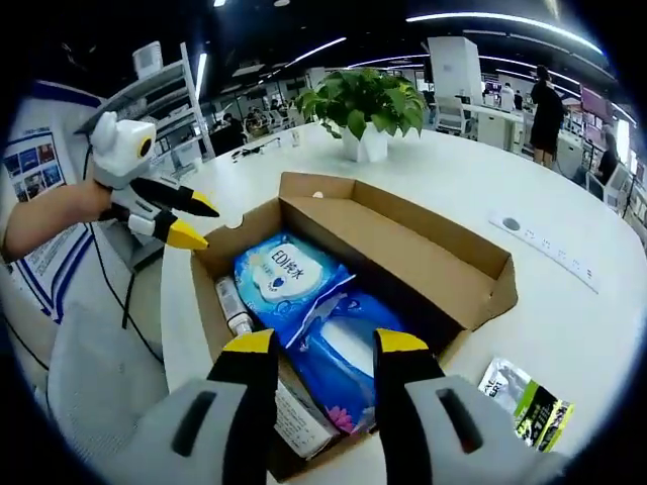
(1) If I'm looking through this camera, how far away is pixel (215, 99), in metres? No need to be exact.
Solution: Approx. 4.84 metres
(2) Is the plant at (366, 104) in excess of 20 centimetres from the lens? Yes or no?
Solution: Yes
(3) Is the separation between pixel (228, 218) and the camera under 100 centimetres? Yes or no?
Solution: Yes
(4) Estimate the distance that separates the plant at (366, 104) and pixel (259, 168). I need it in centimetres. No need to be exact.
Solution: Approx. 50 centimetres
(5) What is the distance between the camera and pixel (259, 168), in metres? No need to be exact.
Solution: Approx. 0.80 metres
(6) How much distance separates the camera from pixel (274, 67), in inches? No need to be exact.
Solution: Approx. 191 inches
